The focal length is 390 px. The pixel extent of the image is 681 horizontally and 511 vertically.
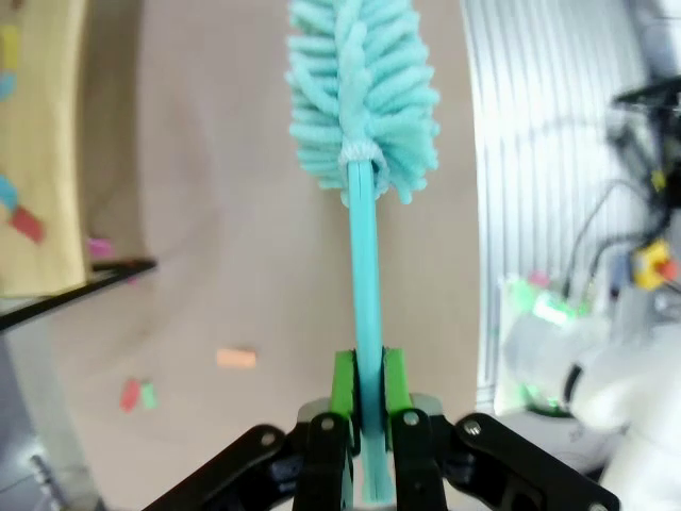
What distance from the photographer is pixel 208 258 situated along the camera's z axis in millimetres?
433

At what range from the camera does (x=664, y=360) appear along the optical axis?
30.2 centimetres

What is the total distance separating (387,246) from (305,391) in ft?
0.673

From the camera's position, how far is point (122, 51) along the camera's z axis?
0.386 meters

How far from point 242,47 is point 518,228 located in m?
0.498

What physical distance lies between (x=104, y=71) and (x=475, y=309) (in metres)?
0.570

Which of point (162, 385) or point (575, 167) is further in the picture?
point (575, 167)

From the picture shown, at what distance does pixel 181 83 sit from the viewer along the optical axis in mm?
400

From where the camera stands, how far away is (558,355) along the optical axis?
0.487 metres

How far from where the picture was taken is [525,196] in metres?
0.594

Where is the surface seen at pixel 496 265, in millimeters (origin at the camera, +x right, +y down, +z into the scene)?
(246, 5, 604)

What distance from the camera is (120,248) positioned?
16.67 inches

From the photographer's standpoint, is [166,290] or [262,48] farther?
[166,290]

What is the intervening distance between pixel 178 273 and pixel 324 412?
1.228ft

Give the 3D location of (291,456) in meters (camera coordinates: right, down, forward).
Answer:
(-0.015, 0.053, 0.096)

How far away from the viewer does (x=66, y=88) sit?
24.3cm

